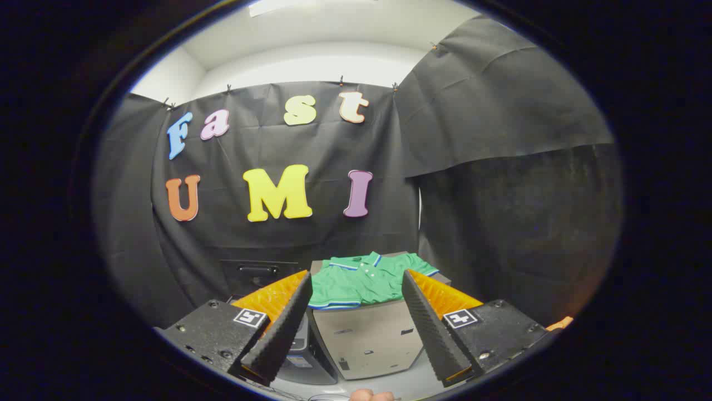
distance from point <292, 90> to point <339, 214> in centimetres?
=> 96.1 cm.
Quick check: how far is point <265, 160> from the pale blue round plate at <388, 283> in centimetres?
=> No pale blue round plate in this image.
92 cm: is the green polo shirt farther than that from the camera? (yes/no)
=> No.
